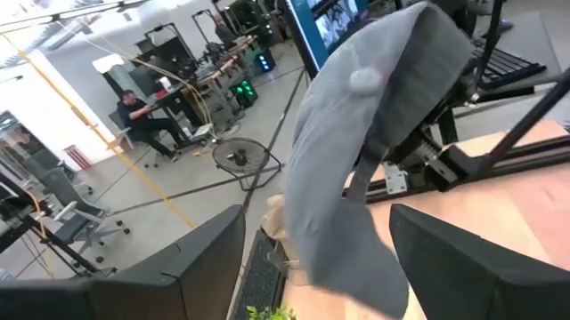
**Question:** Calculate the end-effector-frame translation, excluding approach, that aligns the gripper with the cloth at <401, 81>. In cm, please.
**Answer:** right 7.3, up 4.0

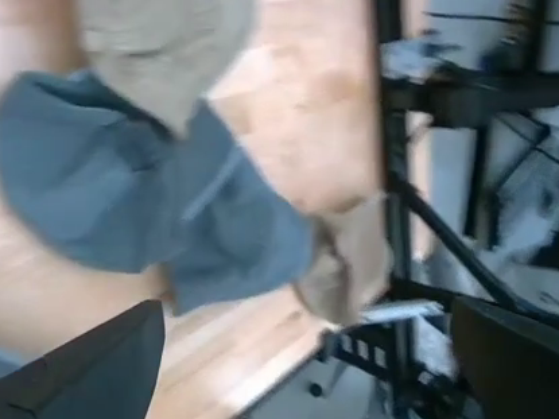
**Question:** Calculate the end-effector-frame translation, excluding approach, that aligns the gripper with the tan hat at <165, 35>. In cm, please.
**Answer:** left 9.7, up 9.1

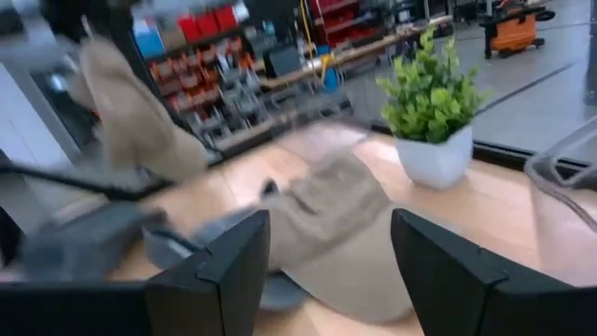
**Question:** Calculate the end-effector-frame translation, excluding approach, that aligns the gripper with the potted plant at <436, 99>. In cm, please.
**Answer:** right 12.9, up 1.6

